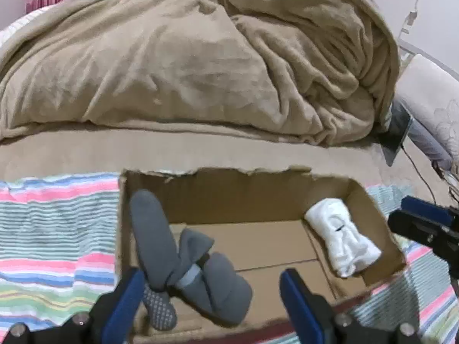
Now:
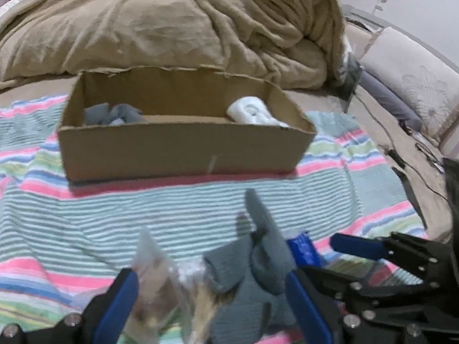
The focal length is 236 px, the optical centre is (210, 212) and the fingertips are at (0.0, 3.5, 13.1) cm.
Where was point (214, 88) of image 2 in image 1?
[296, 191]
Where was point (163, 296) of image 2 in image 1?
out of view
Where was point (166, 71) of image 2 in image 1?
[244, 176]
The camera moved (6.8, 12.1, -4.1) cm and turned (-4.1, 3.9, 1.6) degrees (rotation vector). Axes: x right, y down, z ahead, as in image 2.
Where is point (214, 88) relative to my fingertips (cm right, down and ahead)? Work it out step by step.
In image 1: (296, 191)
Lens distortion: too large to triangulate
Estimated depth ~ 27.6 cm
Right of the camera ~ 0.6 cm
Down from the camera ~ -16.1 cm
From the fingertips = (right, down, depth) - fingertips = (0.6, -16.1, 27.6) - (0.0, 3.5, 13.1) = (0.6, -19.6, 14.5) cm
Is that point where the fingertips would close? no
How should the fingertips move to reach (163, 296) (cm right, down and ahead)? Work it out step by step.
In image 1: out of view, so can't triangulate
Estimated depth ~ 14.8 cm
Right of the camera ~ -3.1 cm
Down from the camera ~ 5.6 cm
From the fingertips = (right, down, depth) - fingertips = (-3.1, 5.6, 14.8) - (0.0, 3.5, 13.1) = (-3.1, 2.1, 1.7) cm
Is that point where the fingertips would close? no
